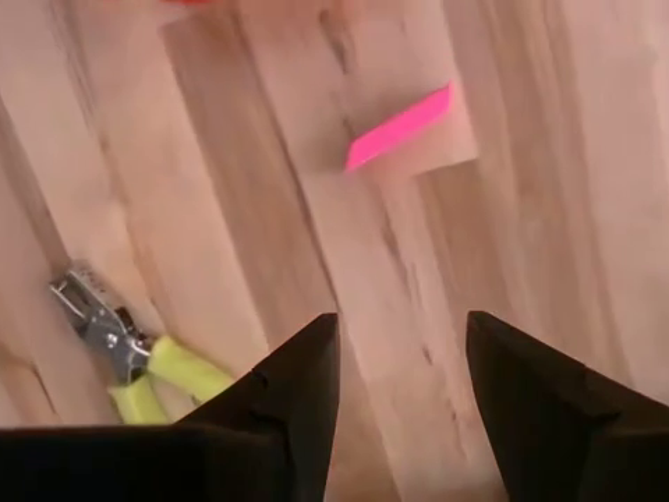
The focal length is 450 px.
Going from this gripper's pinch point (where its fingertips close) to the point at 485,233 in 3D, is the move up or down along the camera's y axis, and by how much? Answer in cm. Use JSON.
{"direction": "up", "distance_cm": 2.8}

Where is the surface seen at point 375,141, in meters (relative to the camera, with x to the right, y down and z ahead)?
(0.019, -0.049, 0.202)

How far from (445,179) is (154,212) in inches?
5.89

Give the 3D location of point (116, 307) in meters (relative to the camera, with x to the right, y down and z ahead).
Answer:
(-0.114, 0.030, 0.247)

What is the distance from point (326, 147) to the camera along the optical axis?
0.226 m

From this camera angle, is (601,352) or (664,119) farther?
(601,352)

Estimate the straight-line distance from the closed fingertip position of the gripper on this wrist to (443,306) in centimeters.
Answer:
13.2

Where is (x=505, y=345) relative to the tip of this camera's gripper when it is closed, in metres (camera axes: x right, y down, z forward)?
(0.013, -0.002, -0.024)

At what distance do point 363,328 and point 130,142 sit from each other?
151 mm

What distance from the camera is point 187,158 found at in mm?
234

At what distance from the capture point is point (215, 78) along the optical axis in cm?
22.6

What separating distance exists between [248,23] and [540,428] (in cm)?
21.6

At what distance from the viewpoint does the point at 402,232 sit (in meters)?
0.230

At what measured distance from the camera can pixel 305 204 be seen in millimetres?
232

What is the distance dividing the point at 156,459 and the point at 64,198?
247mm

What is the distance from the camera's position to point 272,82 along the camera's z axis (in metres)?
0.223

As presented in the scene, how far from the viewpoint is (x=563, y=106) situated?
21.0cm

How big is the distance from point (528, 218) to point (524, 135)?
40 millimetres

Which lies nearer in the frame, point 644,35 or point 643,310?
point 644,35

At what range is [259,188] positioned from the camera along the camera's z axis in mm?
233

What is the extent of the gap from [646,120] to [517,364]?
0.195m

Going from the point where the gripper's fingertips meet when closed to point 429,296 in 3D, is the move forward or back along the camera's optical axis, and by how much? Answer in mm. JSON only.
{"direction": "forward", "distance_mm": 126}

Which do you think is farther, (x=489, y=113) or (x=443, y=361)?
(x=443, y=361)

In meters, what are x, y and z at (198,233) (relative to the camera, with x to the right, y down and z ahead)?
(-0.070, -0.009, 0.241)

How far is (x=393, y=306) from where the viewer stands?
237 millimetres
